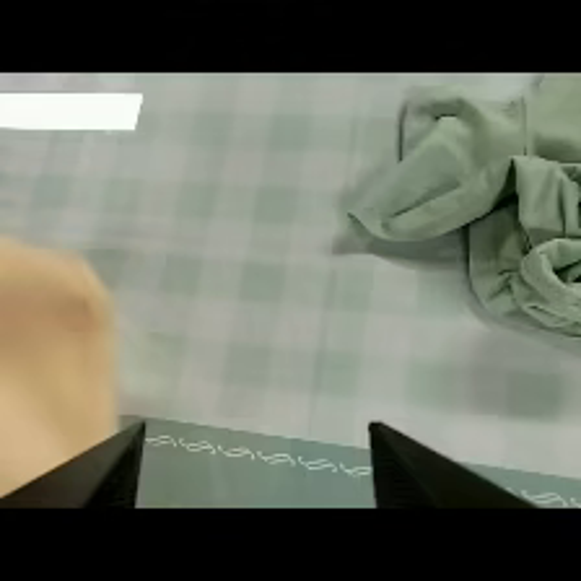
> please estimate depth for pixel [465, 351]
Around 49.2 cm.
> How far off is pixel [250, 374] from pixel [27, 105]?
Around 41.0 cm.
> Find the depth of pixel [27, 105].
Around 66.8 cm.
